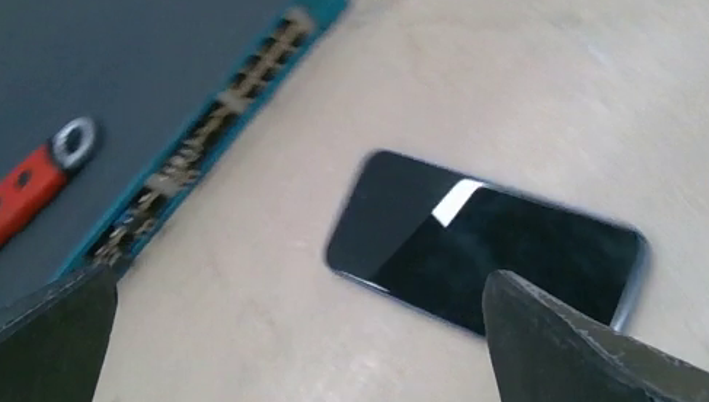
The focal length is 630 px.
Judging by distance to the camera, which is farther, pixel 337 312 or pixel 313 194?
pixel 313 194

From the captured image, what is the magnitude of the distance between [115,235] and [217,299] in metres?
0.075

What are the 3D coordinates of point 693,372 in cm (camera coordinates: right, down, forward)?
(4.8, 2.4, 9.1)

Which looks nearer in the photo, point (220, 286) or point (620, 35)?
point (620, 35)

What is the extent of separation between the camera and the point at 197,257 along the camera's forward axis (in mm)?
377

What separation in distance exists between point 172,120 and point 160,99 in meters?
0.019

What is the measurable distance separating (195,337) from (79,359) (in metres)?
0.239

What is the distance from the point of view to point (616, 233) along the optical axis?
0.282 meters

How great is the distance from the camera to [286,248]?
35.5 centimetres

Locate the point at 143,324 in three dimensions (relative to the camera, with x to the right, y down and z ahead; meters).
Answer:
(-0.128, 0.074, 0.376)

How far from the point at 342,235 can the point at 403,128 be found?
0.227 ft

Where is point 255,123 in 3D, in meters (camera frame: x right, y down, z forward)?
(-0.063, -0.050, 0.393)

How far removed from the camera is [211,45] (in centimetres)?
37.0

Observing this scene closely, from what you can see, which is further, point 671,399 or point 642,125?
point 642,125

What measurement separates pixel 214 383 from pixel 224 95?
6.49 inches

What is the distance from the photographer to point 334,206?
1.152ft

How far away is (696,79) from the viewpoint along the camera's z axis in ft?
0.975

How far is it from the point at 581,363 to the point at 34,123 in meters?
0.411

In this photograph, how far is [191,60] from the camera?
373 millimetres

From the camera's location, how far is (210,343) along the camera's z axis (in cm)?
35.4

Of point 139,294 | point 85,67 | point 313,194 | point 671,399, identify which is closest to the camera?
point 671,399

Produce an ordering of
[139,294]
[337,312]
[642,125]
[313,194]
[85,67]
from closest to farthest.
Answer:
[642,125], [337,312], [313,194], [139,294], [85,67]

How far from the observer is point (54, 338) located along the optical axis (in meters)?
0.114
